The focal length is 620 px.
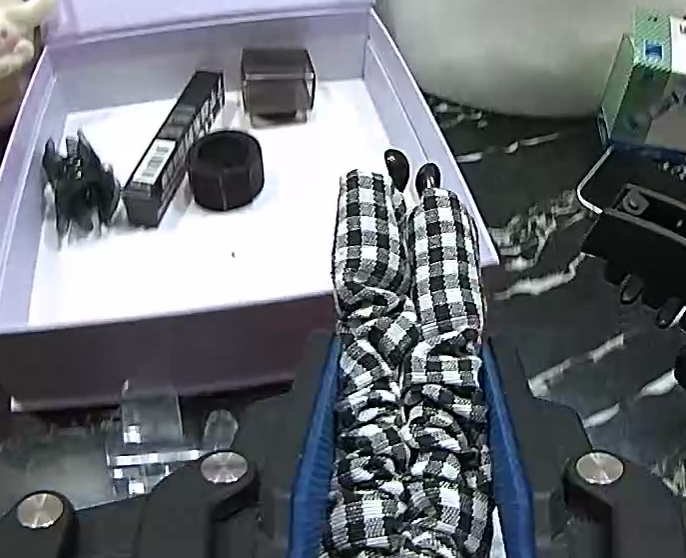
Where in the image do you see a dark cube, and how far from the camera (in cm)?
[279, 84], 35.9 cm

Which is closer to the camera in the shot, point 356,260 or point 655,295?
point 356,260

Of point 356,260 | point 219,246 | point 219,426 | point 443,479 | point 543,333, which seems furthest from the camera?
point 219,246

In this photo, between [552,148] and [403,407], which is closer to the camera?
[403,407]

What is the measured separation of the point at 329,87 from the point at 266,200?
114mm

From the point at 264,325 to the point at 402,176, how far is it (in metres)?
0.12

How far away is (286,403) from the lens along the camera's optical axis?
0.327 ft

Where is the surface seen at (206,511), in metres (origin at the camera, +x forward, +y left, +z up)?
(0.076, 0.018, -0.031)

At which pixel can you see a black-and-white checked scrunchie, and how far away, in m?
[408, 317], 0.117 m

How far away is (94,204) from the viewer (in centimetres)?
31.2

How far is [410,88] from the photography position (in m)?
0.32

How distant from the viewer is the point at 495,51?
1.202ft

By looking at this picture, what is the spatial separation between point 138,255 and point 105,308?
0.118ft

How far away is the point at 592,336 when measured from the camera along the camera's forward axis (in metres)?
0.28

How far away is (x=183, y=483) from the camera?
0.08m

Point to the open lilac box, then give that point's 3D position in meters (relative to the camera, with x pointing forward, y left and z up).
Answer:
(169,347), at (0.237, 0.069, -0.028)

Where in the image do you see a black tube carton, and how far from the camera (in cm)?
(174, 149), 32.2 cm

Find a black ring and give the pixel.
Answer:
(229, 172)

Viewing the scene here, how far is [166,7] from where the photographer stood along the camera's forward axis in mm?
350

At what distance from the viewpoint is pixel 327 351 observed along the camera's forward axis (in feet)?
0.37

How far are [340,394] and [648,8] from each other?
1.125ft

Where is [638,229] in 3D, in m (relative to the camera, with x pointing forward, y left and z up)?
(0.132, -0.069, 0.010)
